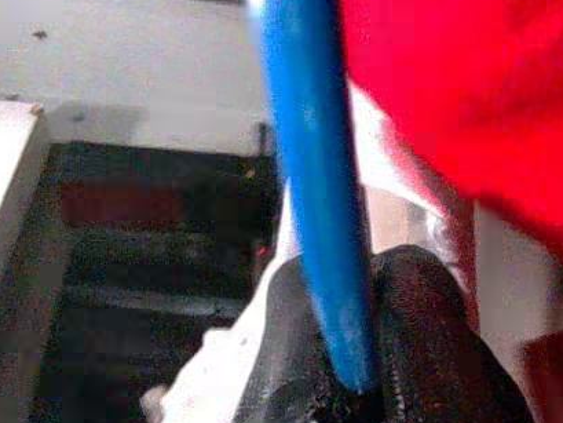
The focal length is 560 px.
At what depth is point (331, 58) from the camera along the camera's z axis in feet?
0.17

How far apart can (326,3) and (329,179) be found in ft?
0.05

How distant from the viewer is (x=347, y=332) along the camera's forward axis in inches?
2.31

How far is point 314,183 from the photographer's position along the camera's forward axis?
5.3 centimetres

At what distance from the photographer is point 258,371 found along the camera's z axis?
6.8cm

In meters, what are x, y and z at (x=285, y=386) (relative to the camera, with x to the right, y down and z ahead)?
(0.001, 0.020, 0.062)

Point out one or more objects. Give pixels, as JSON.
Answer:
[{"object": "blue bar", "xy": [307, 134]}]

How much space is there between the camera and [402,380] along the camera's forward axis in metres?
0.06

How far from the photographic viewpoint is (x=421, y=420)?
58 mm

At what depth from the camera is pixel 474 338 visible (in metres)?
0.07

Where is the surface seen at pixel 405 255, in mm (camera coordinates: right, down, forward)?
(20, 7, 87)

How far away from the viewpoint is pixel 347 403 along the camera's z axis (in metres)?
0.06
